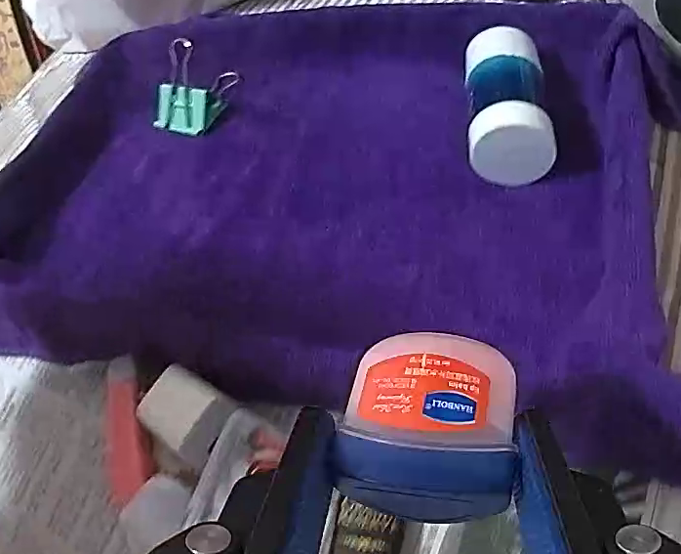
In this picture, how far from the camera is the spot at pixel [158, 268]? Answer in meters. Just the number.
0.28
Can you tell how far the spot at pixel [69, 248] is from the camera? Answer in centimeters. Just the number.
31
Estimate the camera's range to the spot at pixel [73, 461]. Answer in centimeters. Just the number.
23
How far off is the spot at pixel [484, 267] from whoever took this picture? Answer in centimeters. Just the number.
23
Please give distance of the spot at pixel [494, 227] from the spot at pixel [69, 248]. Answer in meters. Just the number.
0.22
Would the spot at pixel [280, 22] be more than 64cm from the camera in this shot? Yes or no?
no
